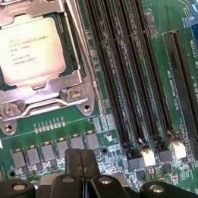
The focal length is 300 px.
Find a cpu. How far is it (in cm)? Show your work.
Location: (29, 51)
Endpoints: (21, 24), (38, 82)
Apparent size = √((38 - 21)² + (82 - 24)²) = 60 px
Actual size ≈ 4.0 cm
Distance = focal length · actual size / apparent size = 300 · 4.0 / 60 = 20.0 cm
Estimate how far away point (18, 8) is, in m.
0.199
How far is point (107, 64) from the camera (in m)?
0.202
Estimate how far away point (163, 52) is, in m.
0.206
